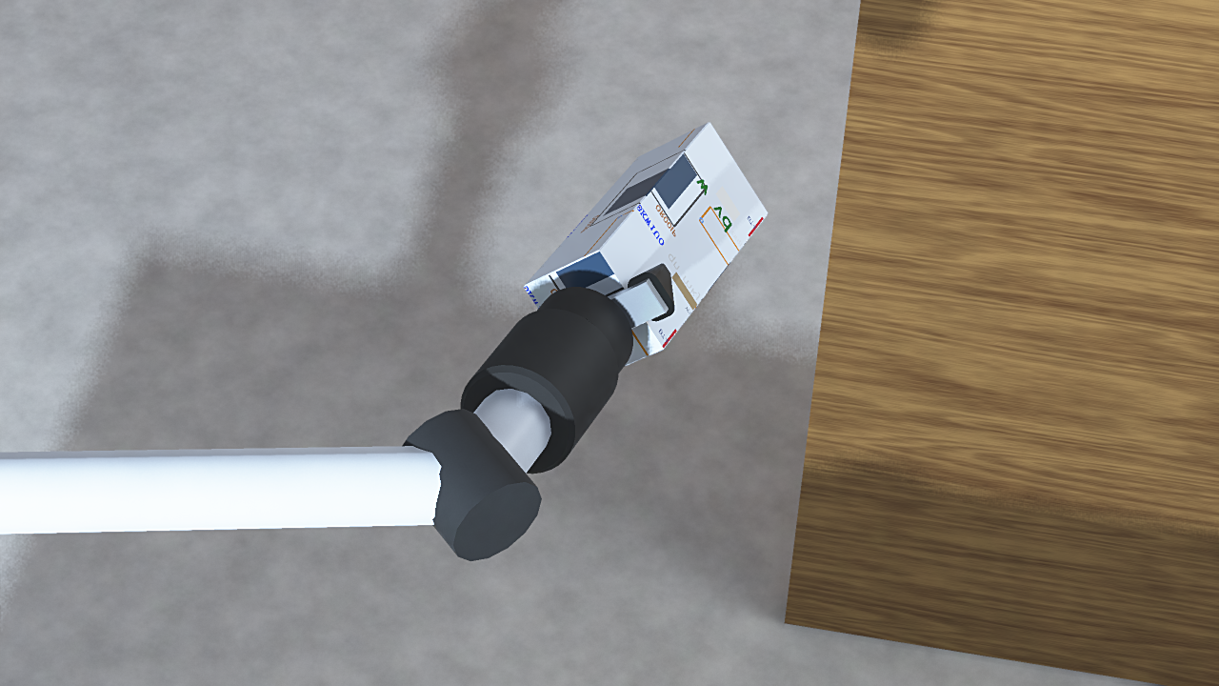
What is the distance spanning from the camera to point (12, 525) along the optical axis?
1.48m

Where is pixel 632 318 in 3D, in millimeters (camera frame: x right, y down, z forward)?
(14, -14, 1679)

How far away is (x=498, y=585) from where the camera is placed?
3.13 m

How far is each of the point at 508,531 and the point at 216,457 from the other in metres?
0.16

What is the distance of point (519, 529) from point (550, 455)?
0.233 feet

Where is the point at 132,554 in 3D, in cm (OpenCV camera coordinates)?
(-52.7, 23.4, 314.2)

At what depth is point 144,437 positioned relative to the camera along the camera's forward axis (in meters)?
3.25

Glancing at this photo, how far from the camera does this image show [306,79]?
365.5cm

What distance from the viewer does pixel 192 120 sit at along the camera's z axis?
3600 mm

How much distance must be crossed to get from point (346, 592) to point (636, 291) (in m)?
1.51

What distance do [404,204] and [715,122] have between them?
1.375 feet

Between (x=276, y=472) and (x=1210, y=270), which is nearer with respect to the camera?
(x=276, y=472)

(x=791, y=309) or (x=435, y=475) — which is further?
(x=791, y=309)

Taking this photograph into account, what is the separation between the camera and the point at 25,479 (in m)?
1.47

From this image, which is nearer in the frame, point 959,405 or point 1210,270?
point 1210,270

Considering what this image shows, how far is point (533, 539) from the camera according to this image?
3.17 m

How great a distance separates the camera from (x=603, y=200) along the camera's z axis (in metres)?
1.81
